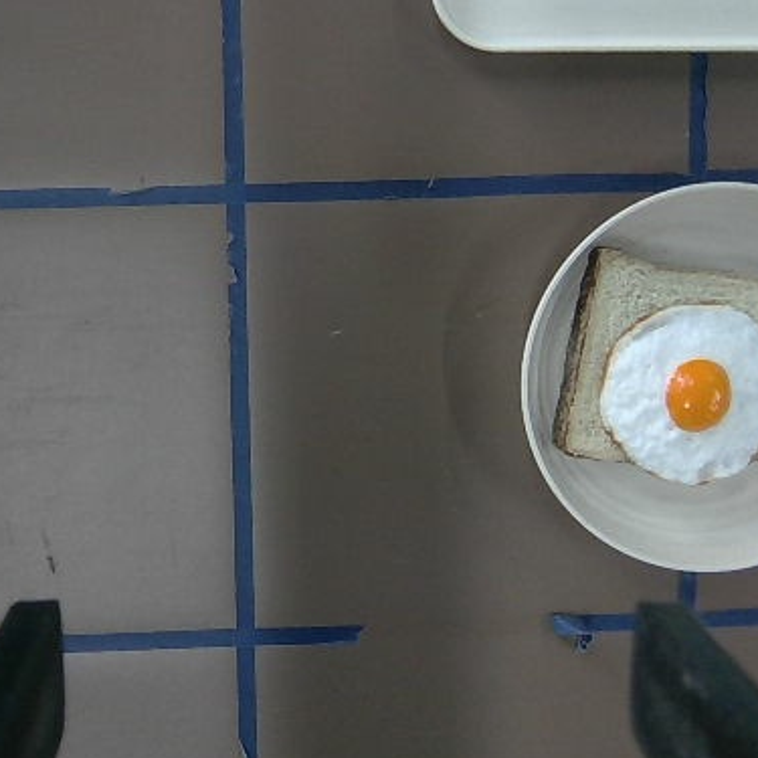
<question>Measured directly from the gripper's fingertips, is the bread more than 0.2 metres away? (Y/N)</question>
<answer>Y</answer>
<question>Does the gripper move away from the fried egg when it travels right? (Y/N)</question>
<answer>N</answer>
